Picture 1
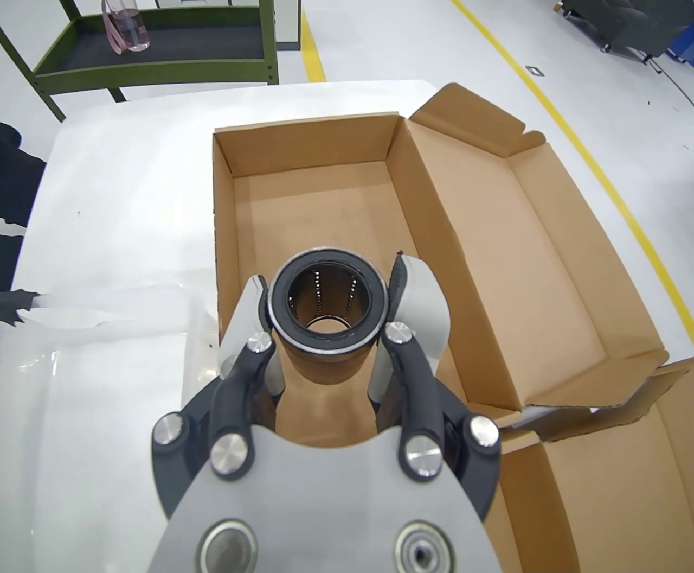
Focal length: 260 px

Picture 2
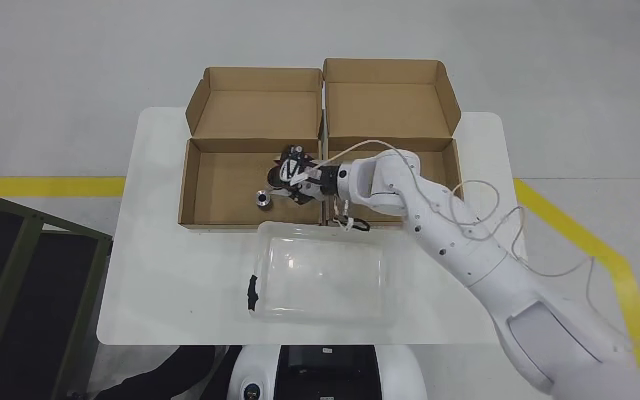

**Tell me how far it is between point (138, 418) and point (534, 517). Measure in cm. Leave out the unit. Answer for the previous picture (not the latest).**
34.3

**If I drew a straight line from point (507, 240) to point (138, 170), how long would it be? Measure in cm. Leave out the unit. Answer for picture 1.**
45.1

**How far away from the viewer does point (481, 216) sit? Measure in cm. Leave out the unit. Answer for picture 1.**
26.4

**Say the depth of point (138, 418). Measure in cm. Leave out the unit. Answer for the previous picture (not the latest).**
22.2

